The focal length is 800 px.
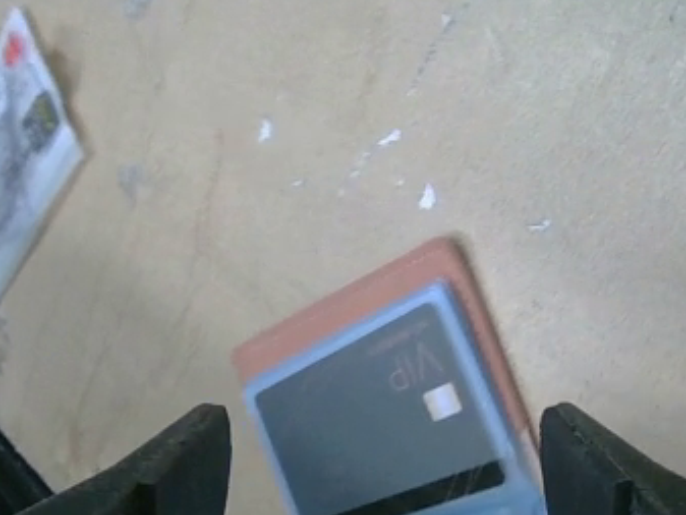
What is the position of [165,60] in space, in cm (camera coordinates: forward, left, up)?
(30.8, 6.5, 7.2)

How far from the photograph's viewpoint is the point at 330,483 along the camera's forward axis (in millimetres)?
251

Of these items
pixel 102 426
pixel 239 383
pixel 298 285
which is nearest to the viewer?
pixel 298 285

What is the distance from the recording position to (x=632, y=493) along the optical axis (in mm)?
94

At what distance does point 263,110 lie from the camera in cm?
27.3

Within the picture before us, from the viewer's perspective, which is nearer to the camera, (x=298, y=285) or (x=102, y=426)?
(x=298, y=285)

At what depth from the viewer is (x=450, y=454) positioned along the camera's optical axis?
219mm

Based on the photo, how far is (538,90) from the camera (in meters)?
0.203

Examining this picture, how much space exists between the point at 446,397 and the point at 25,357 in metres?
0.274

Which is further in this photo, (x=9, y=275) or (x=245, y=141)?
(x=9, y=275)

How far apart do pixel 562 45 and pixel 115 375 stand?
0.802ft

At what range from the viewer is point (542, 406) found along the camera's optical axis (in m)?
0.208

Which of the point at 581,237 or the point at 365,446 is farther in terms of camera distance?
the point at 365,446

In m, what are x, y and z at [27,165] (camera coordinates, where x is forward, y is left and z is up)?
(0.377, 0.143, 0.041)

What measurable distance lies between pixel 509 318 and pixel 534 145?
0.151 feet

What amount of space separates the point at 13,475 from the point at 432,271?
0.998ft

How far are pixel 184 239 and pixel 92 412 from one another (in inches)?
4.57

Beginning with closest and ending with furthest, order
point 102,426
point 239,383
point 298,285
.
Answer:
point 298,285
point 239,383
point 102,426

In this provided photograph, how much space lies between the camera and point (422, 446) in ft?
0.739

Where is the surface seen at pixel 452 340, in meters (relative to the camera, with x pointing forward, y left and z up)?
(0.216, -0.030, -0.023)

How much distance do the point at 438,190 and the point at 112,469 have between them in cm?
14.0

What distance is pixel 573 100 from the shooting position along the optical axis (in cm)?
19.7

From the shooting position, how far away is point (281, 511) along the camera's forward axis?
0.943 ft
